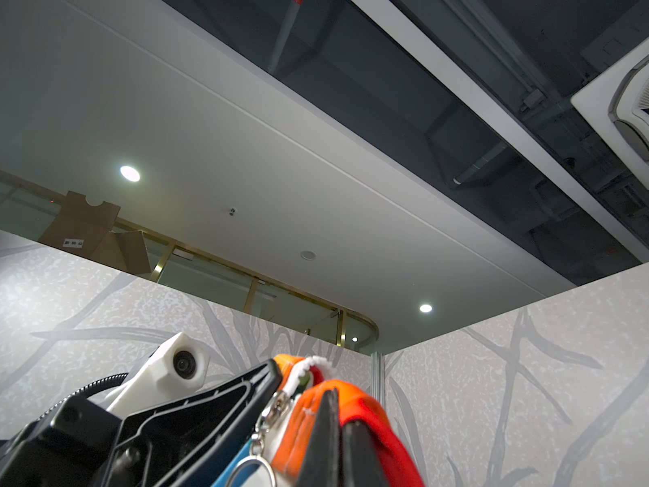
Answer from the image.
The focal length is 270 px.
Pixel (119, 435) has a depth from the camera of 13.0 cm.
Taking depth into account, pixel (194, 444) and pixel (212, 411) are 1.8 cm apart.
The distance from the camera to pixel (194, 444) comes out to 13.6 cm.
Depth-wise, of pixel (307, 251) and pixel (188, 393), the nearer is pixel (188, 393).
Pixel (547, 207) is more remote from the camera than pixel (212, 411) by 196.0 cm.
